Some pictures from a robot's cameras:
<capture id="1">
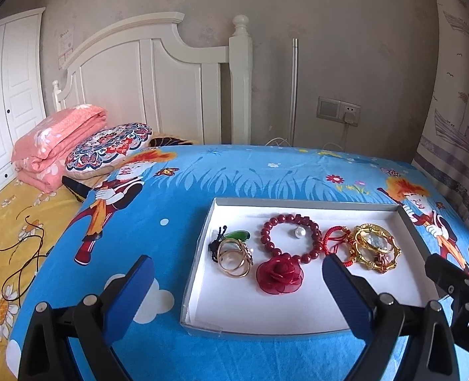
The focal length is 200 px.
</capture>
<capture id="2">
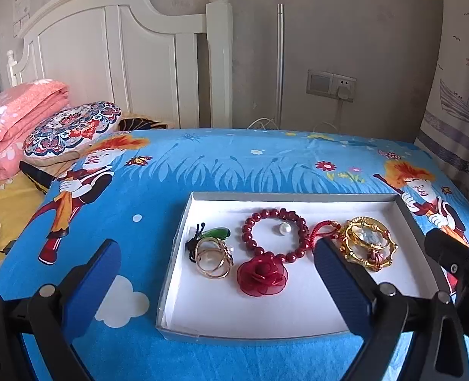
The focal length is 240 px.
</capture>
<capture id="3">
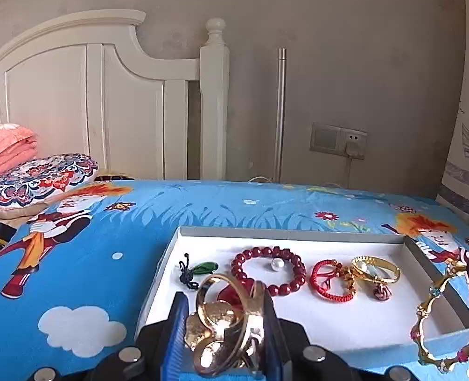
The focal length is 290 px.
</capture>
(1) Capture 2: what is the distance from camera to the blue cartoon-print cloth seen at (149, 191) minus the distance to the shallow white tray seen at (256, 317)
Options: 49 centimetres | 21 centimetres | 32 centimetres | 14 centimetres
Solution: 14 centimetres
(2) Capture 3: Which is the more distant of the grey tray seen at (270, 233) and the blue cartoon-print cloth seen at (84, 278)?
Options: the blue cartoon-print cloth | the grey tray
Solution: the grey tray
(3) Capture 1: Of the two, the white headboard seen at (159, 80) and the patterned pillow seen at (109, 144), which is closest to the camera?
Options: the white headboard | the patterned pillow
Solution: the patterned pillow
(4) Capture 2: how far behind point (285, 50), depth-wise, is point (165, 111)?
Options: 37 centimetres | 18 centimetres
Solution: 18 centimetres
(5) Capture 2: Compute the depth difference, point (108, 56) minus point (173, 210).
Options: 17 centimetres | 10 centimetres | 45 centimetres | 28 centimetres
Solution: 45 centimetres
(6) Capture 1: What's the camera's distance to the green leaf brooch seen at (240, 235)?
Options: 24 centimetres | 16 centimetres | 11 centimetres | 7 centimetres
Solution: 24 centimetres
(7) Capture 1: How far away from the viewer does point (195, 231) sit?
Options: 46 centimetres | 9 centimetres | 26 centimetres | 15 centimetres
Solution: 26 centimetres
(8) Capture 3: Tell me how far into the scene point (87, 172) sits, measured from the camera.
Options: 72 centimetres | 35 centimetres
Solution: 72 centimetres
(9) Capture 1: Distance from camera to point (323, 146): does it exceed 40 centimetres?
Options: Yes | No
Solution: Yes
